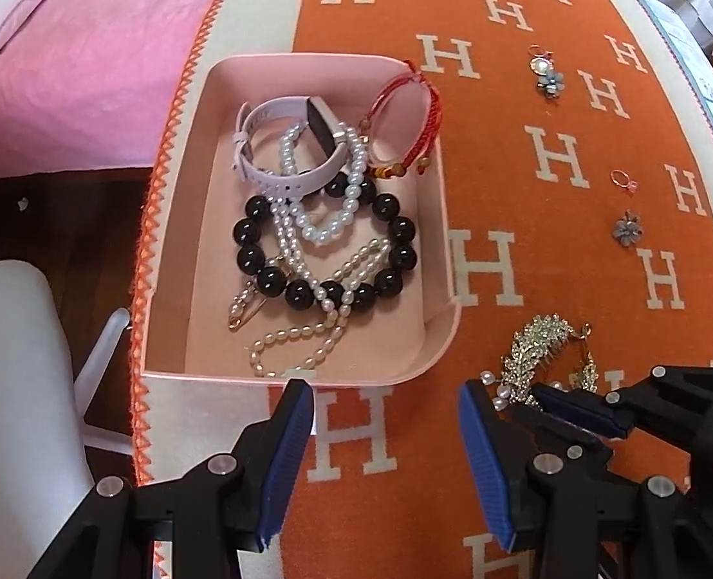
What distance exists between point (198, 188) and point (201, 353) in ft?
0.297

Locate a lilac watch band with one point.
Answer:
[266,179]

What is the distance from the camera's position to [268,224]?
0.213m

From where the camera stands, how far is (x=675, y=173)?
0.261 metres

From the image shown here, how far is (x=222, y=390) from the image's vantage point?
0.194m

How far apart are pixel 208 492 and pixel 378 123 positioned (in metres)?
0.223

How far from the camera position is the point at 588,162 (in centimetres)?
25.1

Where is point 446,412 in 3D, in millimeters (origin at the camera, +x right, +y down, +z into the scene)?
(47, 66, 200)

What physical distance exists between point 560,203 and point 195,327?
0.240 metres

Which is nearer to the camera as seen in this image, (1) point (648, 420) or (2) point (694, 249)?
(1) point (648, 420)

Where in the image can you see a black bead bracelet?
(390,224)

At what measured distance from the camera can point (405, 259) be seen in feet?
0.672

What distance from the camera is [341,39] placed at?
0.264m

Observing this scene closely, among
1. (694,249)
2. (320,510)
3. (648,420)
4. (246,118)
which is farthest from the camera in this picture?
(694,249)

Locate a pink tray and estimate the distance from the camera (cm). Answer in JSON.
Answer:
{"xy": [204, 184], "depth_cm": 21.4}

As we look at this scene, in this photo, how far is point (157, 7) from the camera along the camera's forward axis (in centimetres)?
44.9

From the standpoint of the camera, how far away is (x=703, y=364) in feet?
0.707

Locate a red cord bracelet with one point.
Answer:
(430, 121)

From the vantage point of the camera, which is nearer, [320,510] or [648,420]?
[648,420]

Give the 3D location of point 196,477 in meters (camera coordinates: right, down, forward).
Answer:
(-0.035, 0.041, 0.074)

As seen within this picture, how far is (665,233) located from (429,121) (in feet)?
0.717

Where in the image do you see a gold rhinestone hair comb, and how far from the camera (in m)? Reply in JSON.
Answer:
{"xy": [549, 343], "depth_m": 0.201}
